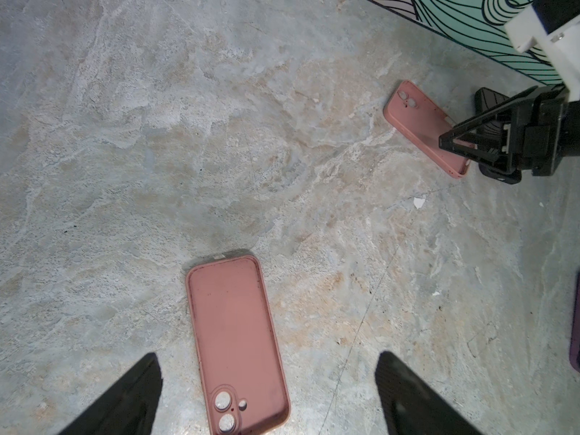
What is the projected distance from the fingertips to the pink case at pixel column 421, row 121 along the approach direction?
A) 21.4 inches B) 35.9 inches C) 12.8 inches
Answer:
C)
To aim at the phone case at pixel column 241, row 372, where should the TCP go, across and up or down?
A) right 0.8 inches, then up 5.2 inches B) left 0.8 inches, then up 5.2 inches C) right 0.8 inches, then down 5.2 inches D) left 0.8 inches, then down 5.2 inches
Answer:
D)
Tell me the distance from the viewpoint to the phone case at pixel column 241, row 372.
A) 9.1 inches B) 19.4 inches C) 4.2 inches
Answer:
A)
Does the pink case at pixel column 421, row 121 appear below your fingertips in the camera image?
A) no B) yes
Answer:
A)
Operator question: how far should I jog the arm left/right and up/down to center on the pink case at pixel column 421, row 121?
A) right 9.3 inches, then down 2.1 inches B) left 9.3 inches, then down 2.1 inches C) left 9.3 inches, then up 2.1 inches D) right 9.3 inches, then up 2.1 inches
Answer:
D)
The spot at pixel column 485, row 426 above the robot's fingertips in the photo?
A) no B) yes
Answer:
A)
